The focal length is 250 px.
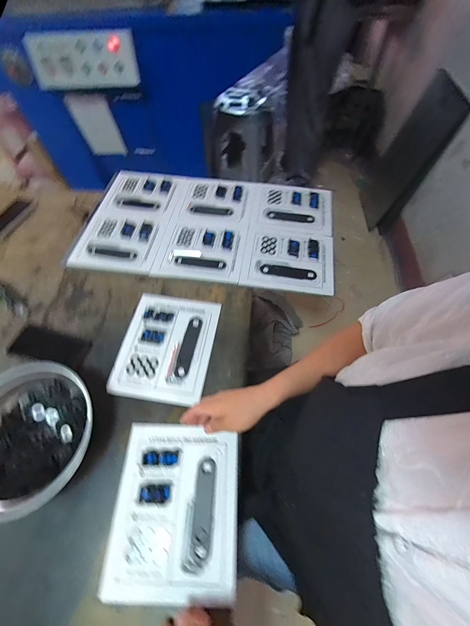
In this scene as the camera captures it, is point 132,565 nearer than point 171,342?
Yes

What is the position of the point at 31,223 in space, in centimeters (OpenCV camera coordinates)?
(-58.8, -26.0, 72.5)

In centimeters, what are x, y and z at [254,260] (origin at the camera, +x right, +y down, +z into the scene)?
(4.9, -13.4, 64.2)

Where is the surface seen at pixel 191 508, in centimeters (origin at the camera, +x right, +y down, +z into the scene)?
(-6.9, 31.2, 40.2)

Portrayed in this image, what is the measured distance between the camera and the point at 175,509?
401 millimetres

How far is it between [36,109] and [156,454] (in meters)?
1.805

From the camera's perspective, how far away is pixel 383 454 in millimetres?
215

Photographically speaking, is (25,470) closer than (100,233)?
Yes

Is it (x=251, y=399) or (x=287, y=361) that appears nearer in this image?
(x=251, y=399)

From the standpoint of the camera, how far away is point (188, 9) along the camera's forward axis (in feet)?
3.457

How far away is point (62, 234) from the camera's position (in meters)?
0.704

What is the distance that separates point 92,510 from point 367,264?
1691mm

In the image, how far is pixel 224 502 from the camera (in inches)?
15.93

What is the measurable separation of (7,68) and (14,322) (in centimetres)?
138.0

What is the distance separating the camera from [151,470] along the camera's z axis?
0.426 m

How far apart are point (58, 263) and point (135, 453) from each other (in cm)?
52.2

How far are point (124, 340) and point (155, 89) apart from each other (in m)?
1.388

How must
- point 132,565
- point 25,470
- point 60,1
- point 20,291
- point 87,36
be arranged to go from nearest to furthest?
point 132,565
point 25,470
point 20,291
point 87,36
point 60,1

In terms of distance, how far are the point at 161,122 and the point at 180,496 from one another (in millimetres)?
1720

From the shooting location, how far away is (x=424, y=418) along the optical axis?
0.648 ft

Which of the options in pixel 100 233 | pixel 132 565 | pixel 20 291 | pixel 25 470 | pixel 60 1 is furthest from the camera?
pixel 60 1

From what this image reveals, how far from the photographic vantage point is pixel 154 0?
42.77 inches

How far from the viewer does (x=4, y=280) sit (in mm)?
634
